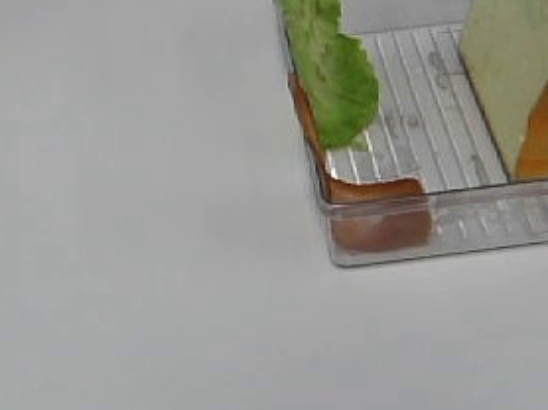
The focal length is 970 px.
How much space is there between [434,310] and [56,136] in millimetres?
227

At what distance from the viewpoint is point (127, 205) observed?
497mm

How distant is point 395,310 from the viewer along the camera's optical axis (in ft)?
1.477

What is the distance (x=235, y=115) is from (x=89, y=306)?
14.6cm

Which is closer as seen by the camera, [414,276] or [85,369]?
[85,369]

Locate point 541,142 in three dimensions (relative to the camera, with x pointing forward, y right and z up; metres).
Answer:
(0.478, 0.129, 0.030)

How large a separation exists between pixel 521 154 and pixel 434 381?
12.9 cm

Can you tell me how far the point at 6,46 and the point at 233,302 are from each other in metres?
0.239

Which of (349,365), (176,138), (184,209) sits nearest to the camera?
(349,365)

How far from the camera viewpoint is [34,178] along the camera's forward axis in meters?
0.512

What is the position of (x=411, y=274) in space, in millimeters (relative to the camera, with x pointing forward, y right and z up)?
(464, 65, -33)

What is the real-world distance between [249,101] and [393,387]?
0.648 feet

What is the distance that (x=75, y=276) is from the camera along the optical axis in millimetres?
467

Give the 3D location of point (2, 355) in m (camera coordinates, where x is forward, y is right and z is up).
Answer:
(0.437, -0.124, -0.069)

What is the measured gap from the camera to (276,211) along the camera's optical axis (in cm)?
49.2

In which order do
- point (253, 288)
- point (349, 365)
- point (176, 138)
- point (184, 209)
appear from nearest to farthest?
point (349, 365), point (253, 288), point (184, 209), point (176, 138)

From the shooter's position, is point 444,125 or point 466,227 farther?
point 444,125

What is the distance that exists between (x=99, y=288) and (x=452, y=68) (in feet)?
0.791

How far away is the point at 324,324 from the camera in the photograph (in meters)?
0.446

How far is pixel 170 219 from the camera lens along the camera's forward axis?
49.0 cm

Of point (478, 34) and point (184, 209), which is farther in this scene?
point (478, 34)

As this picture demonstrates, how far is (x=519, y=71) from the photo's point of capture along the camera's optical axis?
48.4 cm

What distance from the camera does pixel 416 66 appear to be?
1.852 ft
